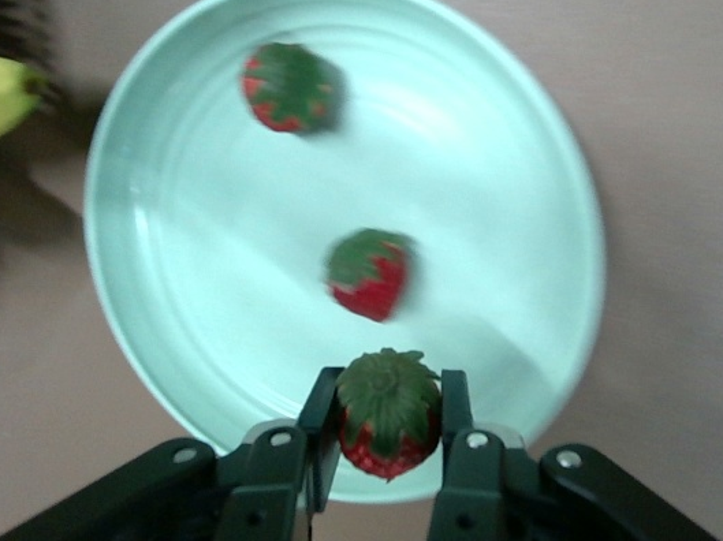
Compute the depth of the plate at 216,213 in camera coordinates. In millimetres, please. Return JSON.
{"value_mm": 220}
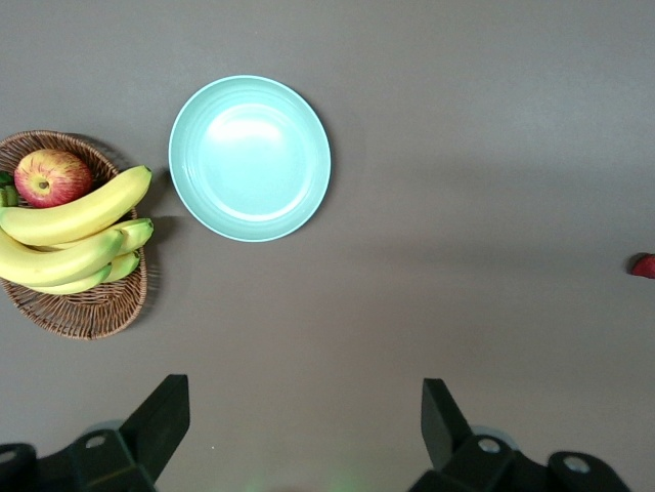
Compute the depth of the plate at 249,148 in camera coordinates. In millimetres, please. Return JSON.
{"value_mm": 494}
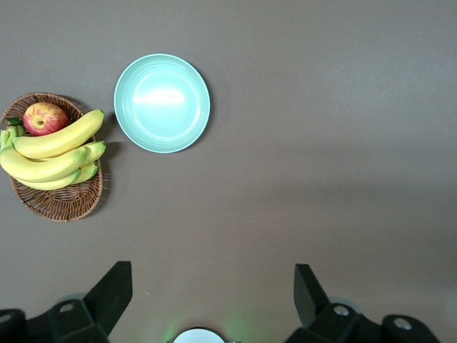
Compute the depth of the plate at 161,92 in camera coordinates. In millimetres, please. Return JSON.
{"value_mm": 578}
